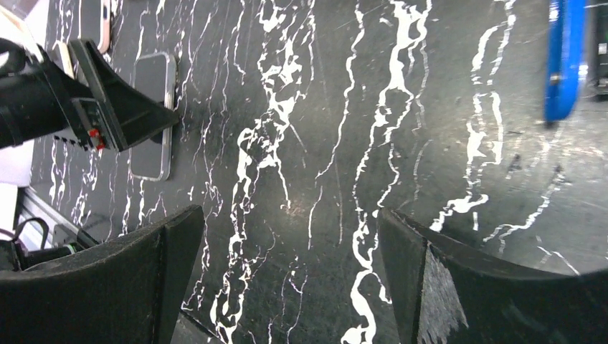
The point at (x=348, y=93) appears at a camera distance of 242 mm.
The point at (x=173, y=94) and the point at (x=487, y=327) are 378 mm apart.
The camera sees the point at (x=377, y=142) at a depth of 229 mm.
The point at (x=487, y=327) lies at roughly 62 mm from the camera.
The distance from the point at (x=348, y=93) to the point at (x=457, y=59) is 78 mm.
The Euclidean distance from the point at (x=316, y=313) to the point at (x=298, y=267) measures 39 mm.
